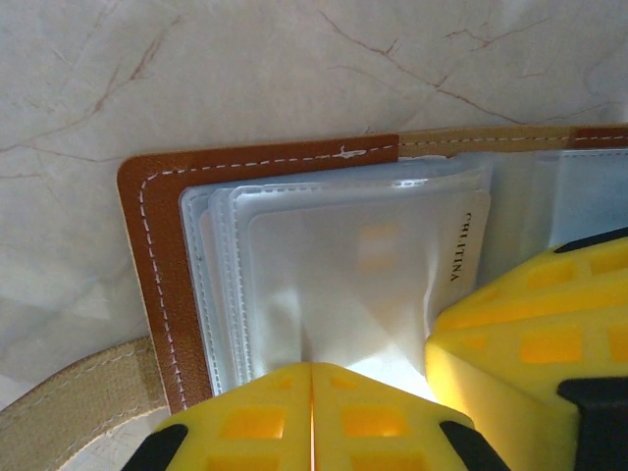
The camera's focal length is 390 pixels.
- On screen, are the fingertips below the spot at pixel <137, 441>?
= no
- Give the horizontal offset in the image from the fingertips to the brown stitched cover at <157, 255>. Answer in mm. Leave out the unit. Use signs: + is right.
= -31
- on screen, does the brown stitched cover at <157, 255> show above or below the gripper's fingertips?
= above
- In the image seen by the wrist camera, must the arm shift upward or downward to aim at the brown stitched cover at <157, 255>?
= up
